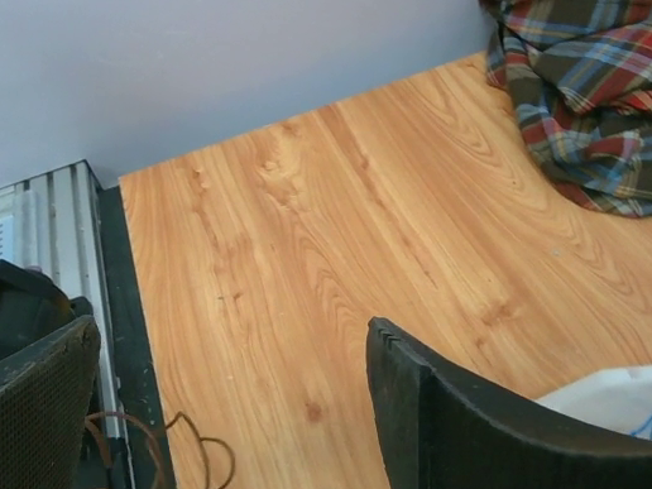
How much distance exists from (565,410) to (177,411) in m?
0.279

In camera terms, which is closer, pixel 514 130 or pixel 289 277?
pixel 289 277

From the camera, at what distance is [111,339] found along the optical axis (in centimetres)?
48.7

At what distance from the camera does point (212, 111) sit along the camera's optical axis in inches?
25.69

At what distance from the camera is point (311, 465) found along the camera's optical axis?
392 mm

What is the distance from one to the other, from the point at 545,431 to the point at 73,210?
597mm

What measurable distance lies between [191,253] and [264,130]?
0.186 m

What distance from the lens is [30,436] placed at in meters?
0.095

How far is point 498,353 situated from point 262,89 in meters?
0.406

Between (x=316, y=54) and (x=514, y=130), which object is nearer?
(x=514, y=130)

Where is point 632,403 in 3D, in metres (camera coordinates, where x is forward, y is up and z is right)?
(0.350, -0.097, 0.183)

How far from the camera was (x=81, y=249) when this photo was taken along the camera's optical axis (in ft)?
1.793

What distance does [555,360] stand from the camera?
0.430 metres

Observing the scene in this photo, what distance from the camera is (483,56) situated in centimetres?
67.4

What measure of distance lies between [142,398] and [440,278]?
277mm

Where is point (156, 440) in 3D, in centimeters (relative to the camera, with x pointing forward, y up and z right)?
(42.1, -15.9, -13.8)

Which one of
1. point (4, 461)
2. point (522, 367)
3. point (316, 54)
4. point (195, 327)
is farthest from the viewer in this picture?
point (316, 54)

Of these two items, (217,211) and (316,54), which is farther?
(316,54)

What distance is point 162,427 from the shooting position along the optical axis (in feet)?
1.397

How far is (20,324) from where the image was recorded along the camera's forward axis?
328mm

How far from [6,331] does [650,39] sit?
0.608 metres

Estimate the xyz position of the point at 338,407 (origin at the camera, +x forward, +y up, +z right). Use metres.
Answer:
(0.418, -0.125, 0.008)

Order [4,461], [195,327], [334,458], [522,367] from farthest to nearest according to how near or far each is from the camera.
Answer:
1. [195,327]
2. [522,367]
3. [334,458]
4. [4,461]
